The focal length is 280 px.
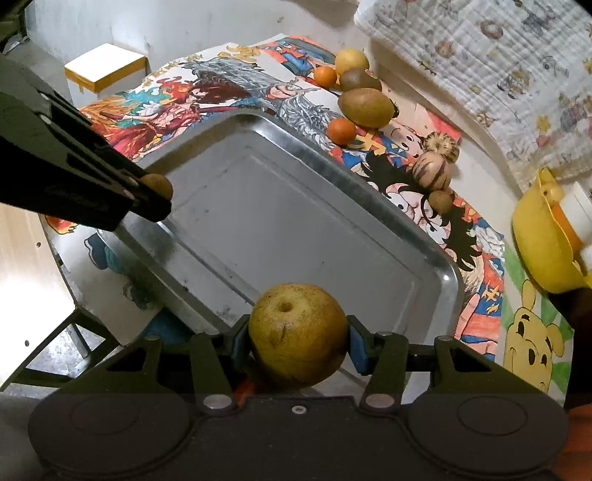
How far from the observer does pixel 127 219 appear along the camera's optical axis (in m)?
0.187

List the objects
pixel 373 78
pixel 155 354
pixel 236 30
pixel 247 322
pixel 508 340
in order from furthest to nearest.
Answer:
pixel 236 30 → pixel 373 78 → pixel 508 340 → pixel 247 322 → pixel 155 354

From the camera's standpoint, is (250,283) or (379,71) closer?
(250,283)

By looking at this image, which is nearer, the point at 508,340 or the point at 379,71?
the point at 508,340

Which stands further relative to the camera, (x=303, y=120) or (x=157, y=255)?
(x=303, y=120)

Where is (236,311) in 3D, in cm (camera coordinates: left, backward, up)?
(4.3, -18.5, -3.9)

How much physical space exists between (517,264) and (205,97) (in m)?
0.483

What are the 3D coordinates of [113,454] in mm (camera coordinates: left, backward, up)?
(35, -32, -37)

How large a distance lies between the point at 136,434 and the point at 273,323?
0.073m

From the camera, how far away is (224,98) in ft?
0.905

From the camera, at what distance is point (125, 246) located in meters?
0.165

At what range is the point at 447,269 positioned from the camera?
10.03 inches

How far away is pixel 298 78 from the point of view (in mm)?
352

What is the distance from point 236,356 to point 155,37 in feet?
3.281

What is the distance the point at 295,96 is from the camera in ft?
1.065

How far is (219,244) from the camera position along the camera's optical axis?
20.5cm

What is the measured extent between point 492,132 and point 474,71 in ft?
0.345

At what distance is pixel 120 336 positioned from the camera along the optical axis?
15.2 centimetres

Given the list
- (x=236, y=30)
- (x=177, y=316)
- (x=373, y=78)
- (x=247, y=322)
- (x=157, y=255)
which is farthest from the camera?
(x=236, y=30)

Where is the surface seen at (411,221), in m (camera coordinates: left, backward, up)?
(-0.114, -0.263, 0.034)

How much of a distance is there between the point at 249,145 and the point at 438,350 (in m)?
0.248

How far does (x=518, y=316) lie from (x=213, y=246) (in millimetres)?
373

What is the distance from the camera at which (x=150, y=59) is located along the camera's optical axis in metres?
0.681
